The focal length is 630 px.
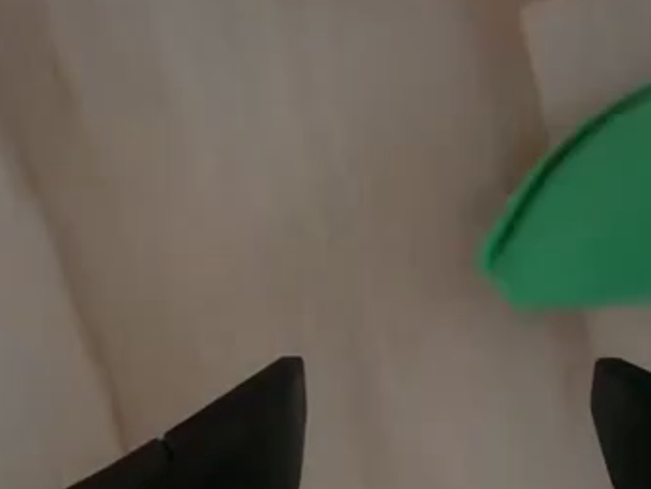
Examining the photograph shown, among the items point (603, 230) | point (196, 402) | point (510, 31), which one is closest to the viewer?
point (603, 230)

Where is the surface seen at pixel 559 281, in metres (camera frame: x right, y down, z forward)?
(0.056, 0.009, 0.145)

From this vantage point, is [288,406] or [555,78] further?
[555,78]

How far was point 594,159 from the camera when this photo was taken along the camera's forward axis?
0.142 m

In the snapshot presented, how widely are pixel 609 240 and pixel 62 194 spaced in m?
0.147

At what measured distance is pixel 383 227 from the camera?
177 mm

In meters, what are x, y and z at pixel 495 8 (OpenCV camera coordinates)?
(0.046, -0.063, 0.168)

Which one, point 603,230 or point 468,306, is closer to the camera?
point 603,230

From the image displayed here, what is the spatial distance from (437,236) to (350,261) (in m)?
0.026

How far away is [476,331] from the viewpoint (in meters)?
0.178

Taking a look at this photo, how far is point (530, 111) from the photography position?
17.0 centimetres

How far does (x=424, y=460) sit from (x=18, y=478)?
0.124 m

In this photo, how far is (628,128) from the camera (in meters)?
0.140

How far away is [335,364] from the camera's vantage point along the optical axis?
0.602 ft

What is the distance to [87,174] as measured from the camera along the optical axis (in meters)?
0.184

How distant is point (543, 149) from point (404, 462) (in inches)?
3.97

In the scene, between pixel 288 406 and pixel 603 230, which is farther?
pixel 603 230

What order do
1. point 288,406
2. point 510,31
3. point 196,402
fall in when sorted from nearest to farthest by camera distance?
point 288,406, point 510,31, point 196,402

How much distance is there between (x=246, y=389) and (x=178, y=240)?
3.92 inches

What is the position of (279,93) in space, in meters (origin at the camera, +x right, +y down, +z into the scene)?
(-0.012, -0.041, 0.176)

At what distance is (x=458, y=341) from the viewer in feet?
0.587

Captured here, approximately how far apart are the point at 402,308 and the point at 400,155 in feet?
0.142

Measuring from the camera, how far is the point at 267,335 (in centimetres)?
18.4
